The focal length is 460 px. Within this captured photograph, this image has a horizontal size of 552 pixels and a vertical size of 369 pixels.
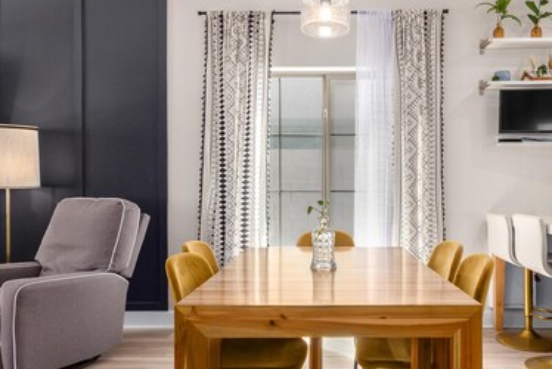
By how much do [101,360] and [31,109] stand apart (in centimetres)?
213

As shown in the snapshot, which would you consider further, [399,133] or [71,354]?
[399,133]

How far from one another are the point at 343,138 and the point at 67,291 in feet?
7.60

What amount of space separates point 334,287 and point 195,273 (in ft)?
1.92

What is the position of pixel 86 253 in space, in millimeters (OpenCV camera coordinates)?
(-1243, 458, 3255)

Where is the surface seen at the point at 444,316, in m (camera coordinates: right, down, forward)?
(0.49, 0.38, 1.30)

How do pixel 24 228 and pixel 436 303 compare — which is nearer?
pixel 436 303

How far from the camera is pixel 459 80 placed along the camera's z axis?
12.0ft

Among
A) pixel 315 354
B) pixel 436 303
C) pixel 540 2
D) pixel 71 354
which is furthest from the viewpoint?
pixel 540 2

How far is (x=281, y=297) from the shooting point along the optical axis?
144 cm

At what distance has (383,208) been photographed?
3647 mm

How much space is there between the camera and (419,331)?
4.30ft

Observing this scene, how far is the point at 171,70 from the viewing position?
3.93 m

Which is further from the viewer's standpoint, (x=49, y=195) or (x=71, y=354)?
(x=49, y=195)

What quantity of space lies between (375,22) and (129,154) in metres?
2.27

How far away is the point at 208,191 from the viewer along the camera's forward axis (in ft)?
12.5

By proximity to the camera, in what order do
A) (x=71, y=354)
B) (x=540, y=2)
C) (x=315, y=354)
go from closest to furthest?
(x=315, y=354), (x=71, y=354), (x=540, y=2)

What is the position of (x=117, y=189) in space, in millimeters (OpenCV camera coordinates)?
(-1273, 43, 3964)

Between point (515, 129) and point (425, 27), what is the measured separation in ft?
3.56

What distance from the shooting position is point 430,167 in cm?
359

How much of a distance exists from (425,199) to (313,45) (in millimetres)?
1558

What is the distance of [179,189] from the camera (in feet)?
12.9

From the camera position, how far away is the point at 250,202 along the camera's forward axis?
375 cm
